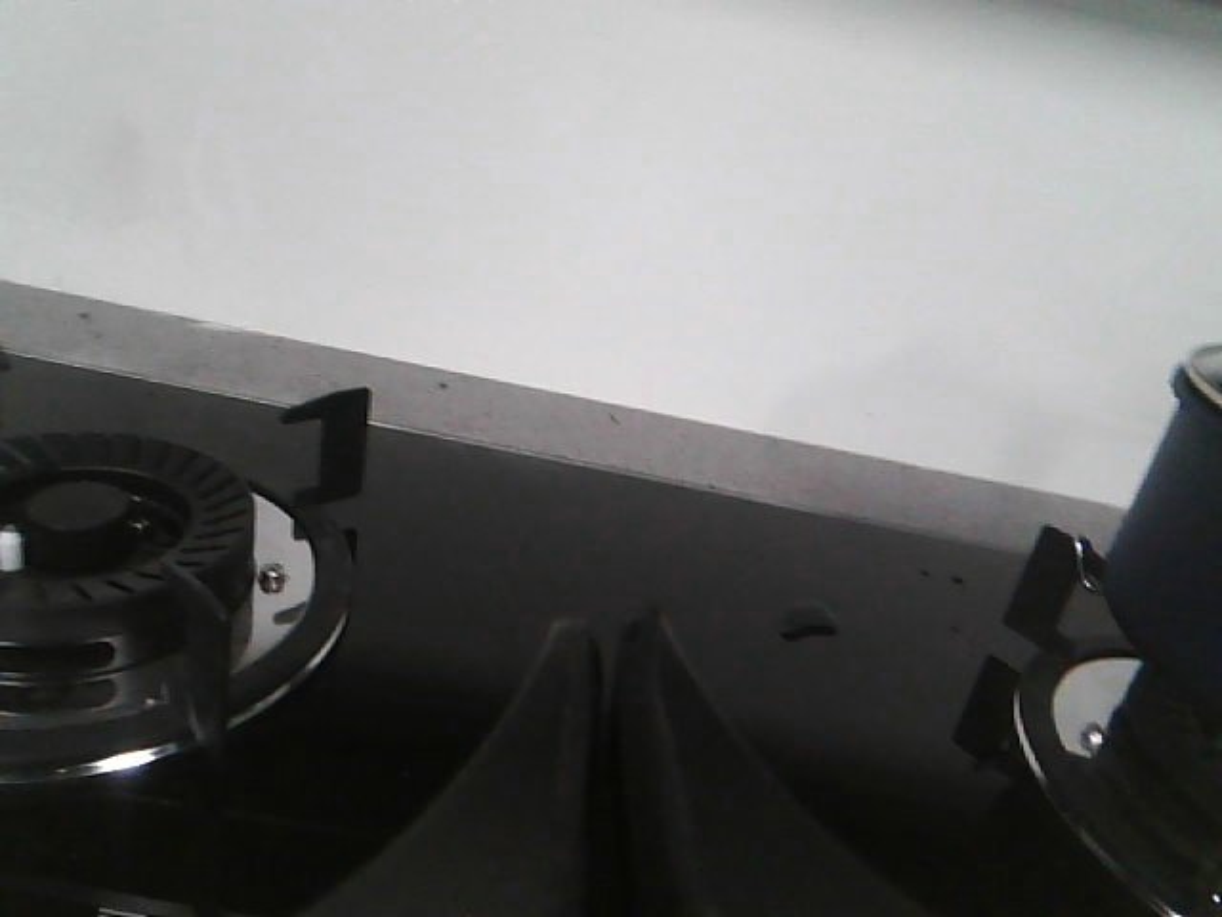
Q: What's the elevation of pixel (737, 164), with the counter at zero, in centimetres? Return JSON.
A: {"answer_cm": 15}
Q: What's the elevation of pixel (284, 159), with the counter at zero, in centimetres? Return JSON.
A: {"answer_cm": 10}
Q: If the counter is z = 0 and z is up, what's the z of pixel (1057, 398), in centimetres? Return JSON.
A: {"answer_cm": 6}
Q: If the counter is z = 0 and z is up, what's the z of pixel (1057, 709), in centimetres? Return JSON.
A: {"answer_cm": 2}
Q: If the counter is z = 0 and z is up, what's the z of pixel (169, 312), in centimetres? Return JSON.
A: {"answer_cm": 0}
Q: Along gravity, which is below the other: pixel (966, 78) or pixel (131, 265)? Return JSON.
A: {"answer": "pixel (131, 265)"}
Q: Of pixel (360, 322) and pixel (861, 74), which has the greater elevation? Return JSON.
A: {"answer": "pixel (861, 74)"}
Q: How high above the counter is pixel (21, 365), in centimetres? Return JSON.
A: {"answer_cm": 0}
